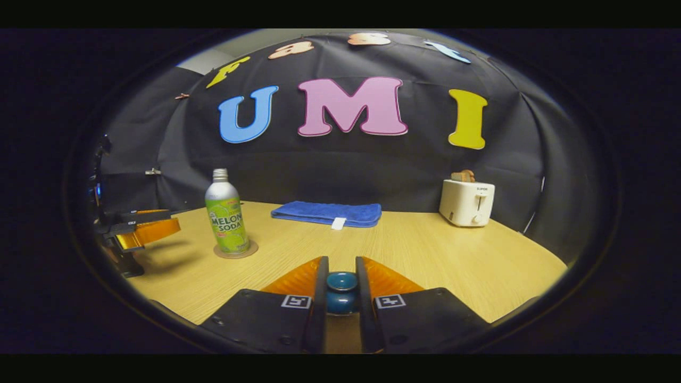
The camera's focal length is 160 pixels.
(1) Please tell me the depth of the folded blue towel at pixel (326, 213) as seen from the camera. [millimetres] Answer in JSON.
Solution: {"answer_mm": 504}
(2) Please tell me the depth of the white toaster at pixel (467, 201) as seen from the camera. [millimetres] Answer in JSON.
Solution: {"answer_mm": 338}
(3) Please tell me the depth of the wooden table at pixel (425, 260) as seen from the camera. [millimetres] Answer in JSON.
Solution: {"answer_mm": 248}
(4) Please tell me the depth of the bottle at pixel (227, 217) as seen from the camera. [millimetres] Answer in JSON.
Solution: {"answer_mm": 219}
(5) Please tell me the depth of the blue lid knob at pixel (341, 286) as seen from the camera. [millimetres] Answer in JSON.
Solution: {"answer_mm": 100}
(6) Please tell me the depth of the point at (308, 276) as seen from the camera. [millimetres] Answer in JSON.
Solution: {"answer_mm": 105}
